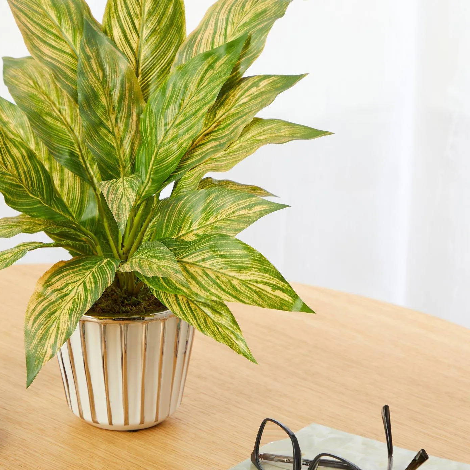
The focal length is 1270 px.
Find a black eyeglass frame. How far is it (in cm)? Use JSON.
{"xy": [335, 463], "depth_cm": 89.5}
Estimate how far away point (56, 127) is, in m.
0.95
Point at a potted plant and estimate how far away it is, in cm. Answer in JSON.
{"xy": [120, 174], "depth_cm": 94.7}
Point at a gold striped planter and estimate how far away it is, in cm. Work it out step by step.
Location: (125, 369)
Opposite edges: (65, 392), (191, 345)
Size in pixels = √((191 - 65)² + (392 - 345)²) = 134 px
Physical size ≈ 10.2 cm
Distance = focal length · physical size / size in pixels = 1270 · 10.2 / 134 = 96.7 cm
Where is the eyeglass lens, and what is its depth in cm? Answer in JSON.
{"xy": [278, 449], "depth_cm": 92.8}
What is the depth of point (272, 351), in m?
1.16
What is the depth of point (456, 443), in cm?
97.7
